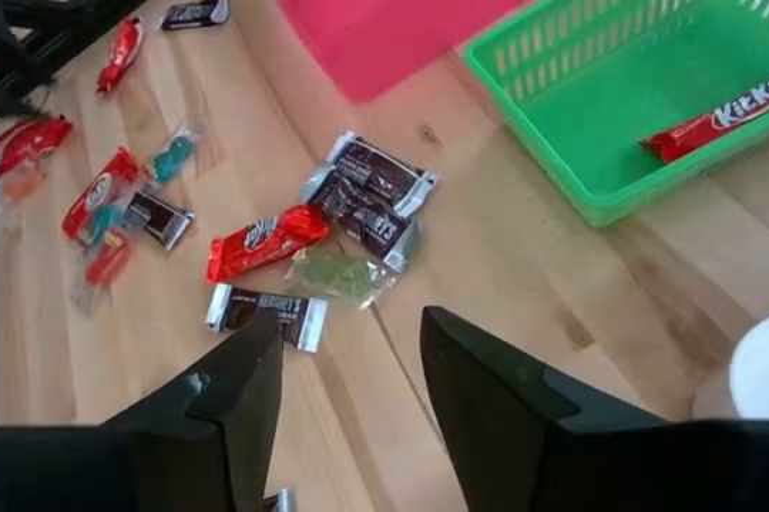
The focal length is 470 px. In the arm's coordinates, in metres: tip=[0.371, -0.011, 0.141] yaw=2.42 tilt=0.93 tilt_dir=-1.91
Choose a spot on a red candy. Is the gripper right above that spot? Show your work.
Red candy: at (279, 235)
Going straight down, the gripper lands at: (472, 414)
Gap right in the image ≈ -0.096 m
Gap up in the image ≈ 0.109 m
Image right, in the arm's axes = (cos(yaw), sin(yaw)) = (cos(2.42), sin(2.42)) = (-0.751, 0.661)
Image up, in the arm's axes = (-sin(yaw), cos(yaw)) = (-0.661, -0.751)
Move = gap right × image right + gap up × image up = -0.096 × (-0.751, 0.661) + 0.109 × (-0.661, -0.751) = (0.000, -0.145) m
Goal = tip + move = (0.371, -0.011) + (0.000, -0.145) = (0.371, -0.156) m
Length of the move = √(0.000² + (-0.145)²) = 0.145 m
Lined up (within 0.02 m)? 0.145 ≥ 0.02, so no
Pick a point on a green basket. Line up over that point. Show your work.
Green basket: at (601, 70)
Going straight down, the gripper lands at: (472, 414)
Gap right in the image ≈ 0.099 m
Gap up in the image ≈ 0.178 m
Image right, in the arm's axes = (cos(yaw), sin(yaw)) = (cos(2.42), sin(2.42)) = (-0.751, 0.661)
Image up, in the arm's axes = (-sin(yaw), cos(yaw)) = (-0.661, -0.751)
Move = gap right × image right + gap up × image up = 0.099 × (-0.751, 0.661) + 0.178 × (-0.661, -0.751) = (-0.192, -0.068) m
Goal = tip + move = (0.371, -0.011) + (-0.192, -0.068) = (0.179, -0.079) m
Length of the move = √((-0.192)² + (-0.068)²) = 0.204 m
Already lined up (within 0.02 m)? 0.204 ≥ 0.02, so no
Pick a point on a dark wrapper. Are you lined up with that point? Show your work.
Dark wrapper: at (386, 233)
Going straight down, the gripper lands at: (472, 414)
Gap right in the image ≈ -0.031 m
Gap up in the image ≈ 0.099 m
Image right, in the arm's axes = (cos(yaw), sin(yaw)) = (cos(2.42), sin(2.42)) = (-0.751, 0.661)
Image up, in the arm's axes = (-sin(yaw), cos(yaw)) = (-0.661, -0.751)
Move = gap right × image right + gap up × image up = -0.031 × (-0.751, 0.661) + 0.099 × (-0.661, -0.751) = (-0.042, -0.095) m
Goal = tip + move = (0.371, -0.011) + (-0.042, -0.095) = (0.329, -0.106) m
Length of the move = √((-0.042)² + (-0.095)²) = 0.104 m
Lined up (within 0.02 m)? 0.104 ≥ 0.02, so no
